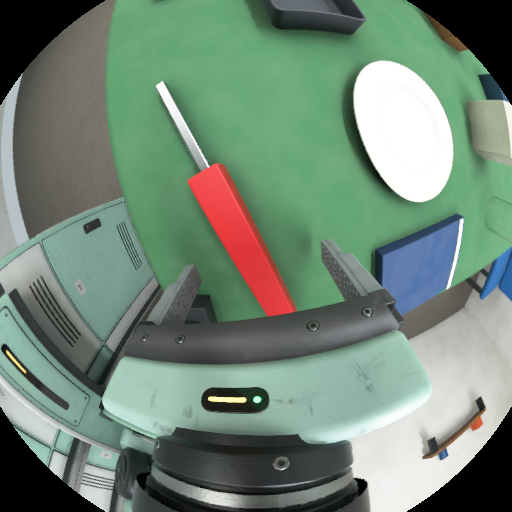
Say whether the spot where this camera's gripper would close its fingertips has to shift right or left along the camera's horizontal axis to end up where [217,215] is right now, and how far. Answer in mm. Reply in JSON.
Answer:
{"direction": "left", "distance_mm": 31}

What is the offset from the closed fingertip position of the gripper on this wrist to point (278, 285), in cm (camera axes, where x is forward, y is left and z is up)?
(0.9, -1.9, -2.2)

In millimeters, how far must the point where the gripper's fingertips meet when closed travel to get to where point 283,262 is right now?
41

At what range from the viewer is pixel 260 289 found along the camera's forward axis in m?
0.165

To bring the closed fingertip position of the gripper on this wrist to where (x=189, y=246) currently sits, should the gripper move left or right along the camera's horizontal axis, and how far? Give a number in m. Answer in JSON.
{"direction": "left", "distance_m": 0.070}

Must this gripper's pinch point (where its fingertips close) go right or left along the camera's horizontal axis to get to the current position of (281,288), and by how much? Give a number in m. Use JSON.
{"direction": "right", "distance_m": 0.022}

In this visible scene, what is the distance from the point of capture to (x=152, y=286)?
51.5 cm

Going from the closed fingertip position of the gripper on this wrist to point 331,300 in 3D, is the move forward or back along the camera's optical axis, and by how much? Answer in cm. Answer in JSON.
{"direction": "forward", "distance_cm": 5.4}

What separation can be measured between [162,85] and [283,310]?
0.248 m

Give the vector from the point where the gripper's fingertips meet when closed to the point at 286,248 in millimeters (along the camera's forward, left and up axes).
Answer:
(23, -29, 13)

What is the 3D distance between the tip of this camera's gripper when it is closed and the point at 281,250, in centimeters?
3.6

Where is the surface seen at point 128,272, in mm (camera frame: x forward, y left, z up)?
(417, 361, -47)

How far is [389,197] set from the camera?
0.476ft

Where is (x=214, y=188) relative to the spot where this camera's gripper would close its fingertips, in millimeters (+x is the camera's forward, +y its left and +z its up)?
(-29, 32, 56)

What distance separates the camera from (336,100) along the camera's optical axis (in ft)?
0.349

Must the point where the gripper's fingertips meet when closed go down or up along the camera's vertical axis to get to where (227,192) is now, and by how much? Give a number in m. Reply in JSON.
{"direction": "up", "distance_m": 0.052}

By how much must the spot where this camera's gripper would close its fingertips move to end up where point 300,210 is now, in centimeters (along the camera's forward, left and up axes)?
(0.5, -4.0, 4.7)

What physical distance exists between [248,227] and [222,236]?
0.073 ft

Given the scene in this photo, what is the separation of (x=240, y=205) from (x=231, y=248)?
3.6 cm

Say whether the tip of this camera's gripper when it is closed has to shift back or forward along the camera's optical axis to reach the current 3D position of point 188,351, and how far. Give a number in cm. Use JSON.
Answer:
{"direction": "back", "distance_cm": 9.7}
